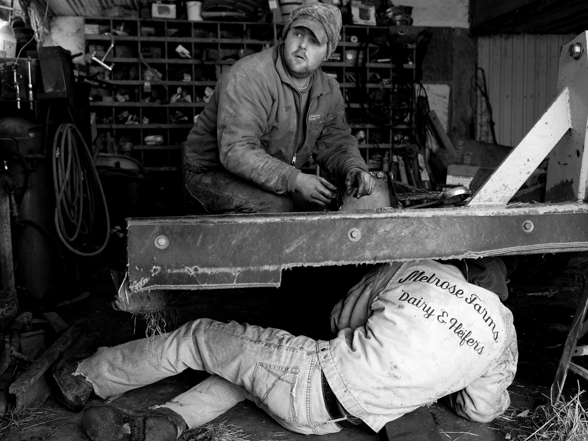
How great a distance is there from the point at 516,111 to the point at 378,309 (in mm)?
7070

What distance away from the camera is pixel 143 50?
7153 millimetres

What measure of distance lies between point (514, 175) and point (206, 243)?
3.81 ft

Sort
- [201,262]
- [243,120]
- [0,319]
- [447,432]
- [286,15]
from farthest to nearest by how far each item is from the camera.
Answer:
1. [286,15]
2. [0,319]
3. [243,120]
4. [447,432]
5. [201,262]

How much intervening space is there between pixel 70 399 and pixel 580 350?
2.23m

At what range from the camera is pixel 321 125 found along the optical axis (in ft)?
10.3

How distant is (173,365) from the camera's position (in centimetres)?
227

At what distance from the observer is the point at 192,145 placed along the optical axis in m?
3.19

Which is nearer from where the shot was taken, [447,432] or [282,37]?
[447,432]

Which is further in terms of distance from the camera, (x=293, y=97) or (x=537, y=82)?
(x=537, y=82)

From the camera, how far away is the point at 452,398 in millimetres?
2349

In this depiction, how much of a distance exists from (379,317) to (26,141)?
10.3ft

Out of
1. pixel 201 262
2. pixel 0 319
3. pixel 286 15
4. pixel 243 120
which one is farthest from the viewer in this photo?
pixel 286 15

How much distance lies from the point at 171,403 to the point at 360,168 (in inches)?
58.0

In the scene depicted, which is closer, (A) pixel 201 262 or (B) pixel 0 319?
(A) pixel 201 262

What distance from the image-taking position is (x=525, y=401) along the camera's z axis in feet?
8.07

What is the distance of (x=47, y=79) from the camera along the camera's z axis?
4.22m

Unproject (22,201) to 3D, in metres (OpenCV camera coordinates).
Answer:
(-1.98, -0.14, 4.03)

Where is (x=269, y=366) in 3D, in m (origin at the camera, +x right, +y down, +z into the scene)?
(-0.09, 0.55, 2.06)

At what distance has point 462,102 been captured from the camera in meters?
8.12

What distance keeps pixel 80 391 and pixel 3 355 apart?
721 mm

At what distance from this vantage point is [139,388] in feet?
8.53

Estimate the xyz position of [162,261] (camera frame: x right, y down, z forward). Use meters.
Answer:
(-0.43, 0.13, 1.78)
